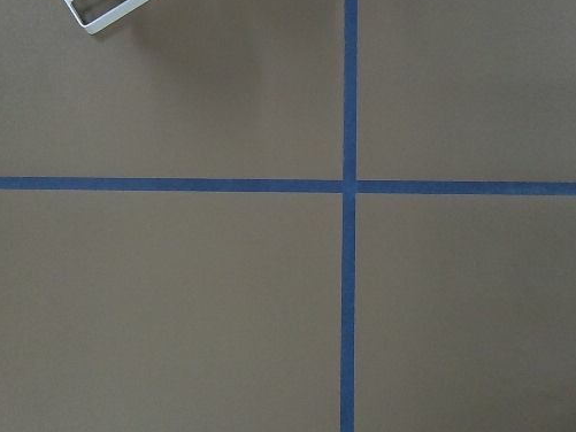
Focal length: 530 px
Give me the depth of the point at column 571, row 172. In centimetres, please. ~40.3 centimetres
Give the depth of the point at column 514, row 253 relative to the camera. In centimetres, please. ~40.1 centimetres
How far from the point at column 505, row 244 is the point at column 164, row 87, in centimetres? ~28.5 centimetres
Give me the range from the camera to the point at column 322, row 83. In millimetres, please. ~412 millimetres
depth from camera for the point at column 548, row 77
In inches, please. ~16.0 inches
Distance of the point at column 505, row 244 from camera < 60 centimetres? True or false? true
